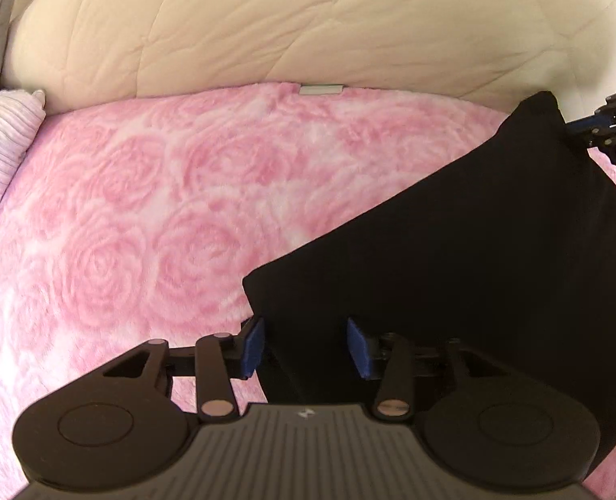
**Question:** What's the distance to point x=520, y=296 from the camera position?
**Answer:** The camera sees point x=520, y=296 at a depth of 135 millimetres.

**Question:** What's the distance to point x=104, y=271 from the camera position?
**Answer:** The camera sees point x=104, y=271 at a depth of 241 millimetres.

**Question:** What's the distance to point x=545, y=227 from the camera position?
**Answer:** The camera sees point x=545, y=227 at a depth of 141 millimetres.

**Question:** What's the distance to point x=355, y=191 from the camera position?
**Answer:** The camera sees point x=355, y=191 at a depth of 233 millimetres.

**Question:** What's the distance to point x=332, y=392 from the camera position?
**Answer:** The camera sees point x=332, y=392 at a depth of 140 millimetres.

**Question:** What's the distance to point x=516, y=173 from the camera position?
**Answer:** The camera sees point x=516, y=173 at a depth of 153 millimetres.

